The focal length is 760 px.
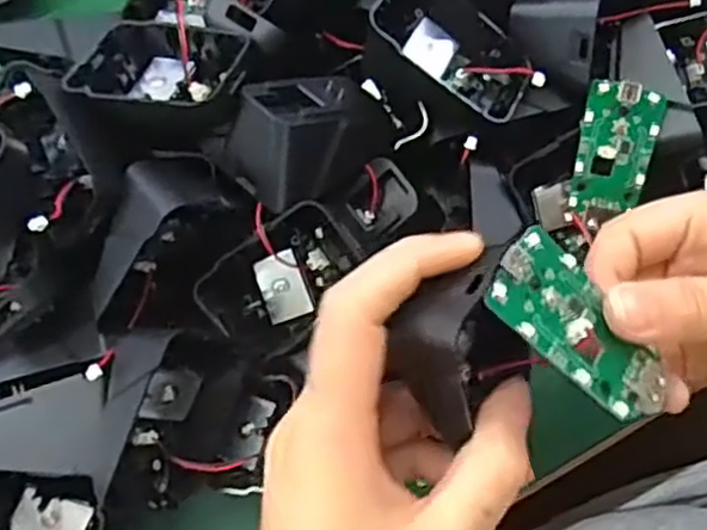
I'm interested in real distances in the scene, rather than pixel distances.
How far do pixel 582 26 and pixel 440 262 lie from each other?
0.141 metres

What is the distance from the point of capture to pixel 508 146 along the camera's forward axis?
1.109ft

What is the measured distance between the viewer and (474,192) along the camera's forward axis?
0.313 metres

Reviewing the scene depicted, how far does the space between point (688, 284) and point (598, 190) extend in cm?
10.2

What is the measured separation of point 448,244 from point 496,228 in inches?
3.98

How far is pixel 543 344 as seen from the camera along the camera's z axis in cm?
21.5

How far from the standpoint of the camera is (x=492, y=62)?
0.311m

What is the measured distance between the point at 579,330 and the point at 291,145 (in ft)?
0.445

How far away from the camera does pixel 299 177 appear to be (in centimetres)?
30.4

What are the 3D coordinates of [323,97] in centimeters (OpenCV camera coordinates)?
(-1.1, -6.9, 30.9)

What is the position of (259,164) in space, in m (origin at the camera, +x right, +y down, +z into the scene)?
(-0.035, -0.040, 0.302)

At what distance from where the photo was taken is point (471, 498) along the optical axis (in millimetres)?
219

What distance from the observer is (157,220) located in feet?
0.945

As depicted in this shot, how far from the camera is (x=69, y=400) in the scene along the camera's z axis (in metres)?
0.314

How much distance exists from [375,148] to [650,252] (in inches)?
5.01

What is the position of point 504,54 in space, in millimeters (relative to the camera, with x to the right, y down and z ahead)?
(66, -91, 315)

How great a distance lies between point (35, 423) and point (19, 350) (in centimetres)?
3.1

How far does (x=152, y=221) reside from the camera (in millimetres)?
289
